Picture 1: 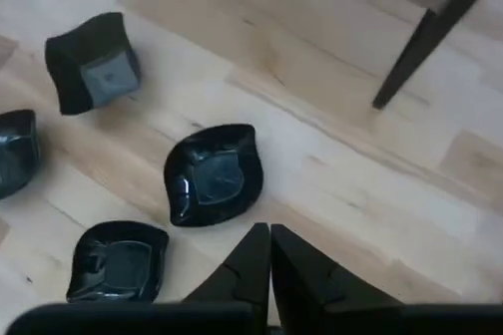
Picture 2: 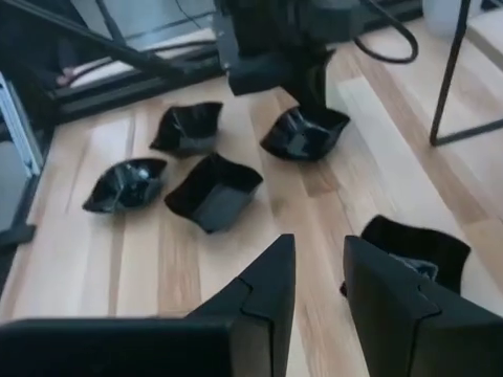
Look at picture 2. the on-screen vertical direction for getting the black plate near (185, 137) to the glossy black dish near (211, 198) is down
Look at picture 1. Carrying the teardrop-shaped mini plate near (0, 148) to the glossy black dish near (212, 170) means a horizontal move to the right in the frame.
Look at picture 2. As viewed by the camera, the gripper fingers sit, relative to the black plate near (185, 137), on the right.
